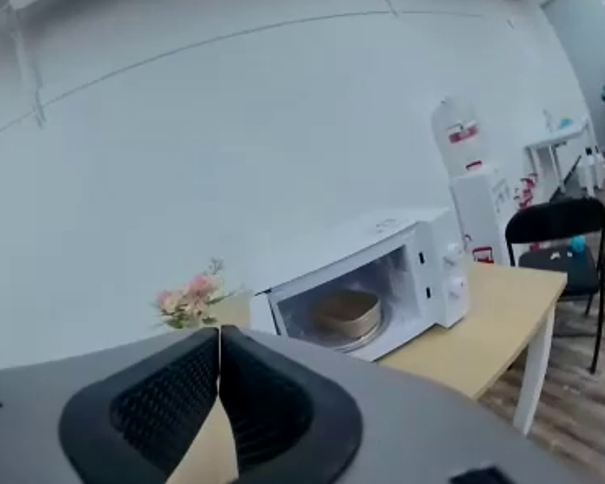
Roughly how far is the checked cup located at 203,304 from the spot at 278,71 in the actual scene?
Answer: not visible
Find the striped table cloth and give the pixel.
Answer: striped table cloth not found
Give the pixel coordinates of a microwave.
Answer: 399,254
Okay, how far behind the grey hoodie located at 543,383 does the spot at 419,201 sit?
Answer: not visible
